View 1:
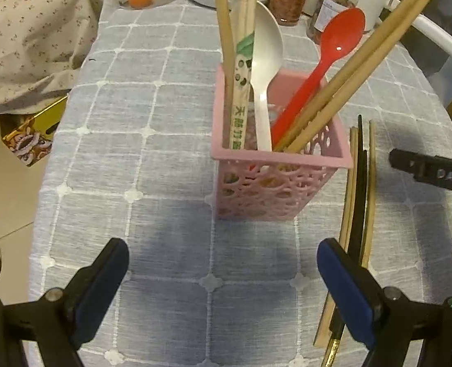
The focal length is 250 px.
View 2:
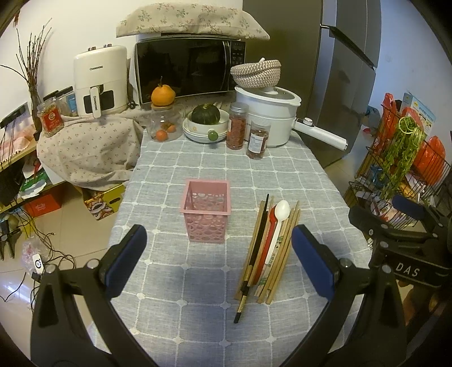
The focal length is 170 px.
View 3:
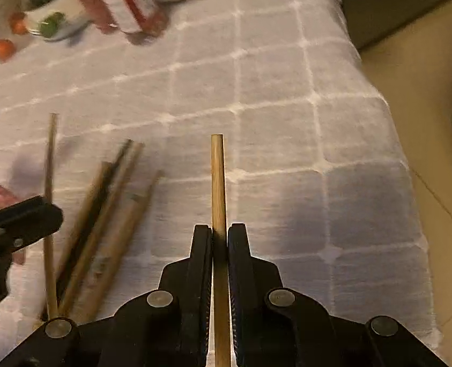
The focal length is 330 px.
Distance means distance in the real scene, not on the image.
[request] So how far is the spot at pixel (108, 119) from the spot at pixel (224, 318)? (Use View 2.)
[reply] around 70.6 centimetres
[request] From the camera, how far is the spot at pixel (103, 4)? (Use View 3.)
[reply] around 37.4 centimetres
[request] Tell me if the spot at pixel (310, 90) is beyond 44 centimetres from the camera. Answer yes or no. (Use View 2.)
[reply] yes
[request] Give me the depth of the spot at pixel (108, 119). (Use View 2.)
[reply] around 54.4 centimetres
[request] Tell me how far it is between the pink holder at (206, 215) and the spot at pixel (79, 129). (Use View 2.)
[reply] around 62.1 centimetres
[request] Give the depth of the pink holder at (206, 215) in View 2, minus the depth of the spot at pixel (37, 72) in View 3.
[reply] -17.1 centimetres
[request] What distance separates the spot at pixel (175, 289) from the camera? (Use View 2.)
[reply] around 24.4 centimetres
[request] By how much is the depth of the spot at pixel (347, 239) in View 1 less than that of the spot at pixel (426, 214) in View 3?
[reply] 29.2 centimetres
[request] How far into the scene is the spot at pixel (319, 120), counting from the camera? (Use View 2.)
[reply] around 61.7 centimetres
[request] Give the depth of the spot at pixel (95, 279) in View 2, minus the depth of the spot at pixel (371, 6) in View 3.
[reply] -50.3 centimetres
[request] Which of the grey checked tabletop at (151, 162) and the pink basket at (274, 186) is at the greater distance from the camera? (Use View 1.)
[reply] the grey checked tabletop
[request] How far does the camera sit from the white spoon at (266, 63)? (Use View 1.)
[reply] around 14.3 centimetres
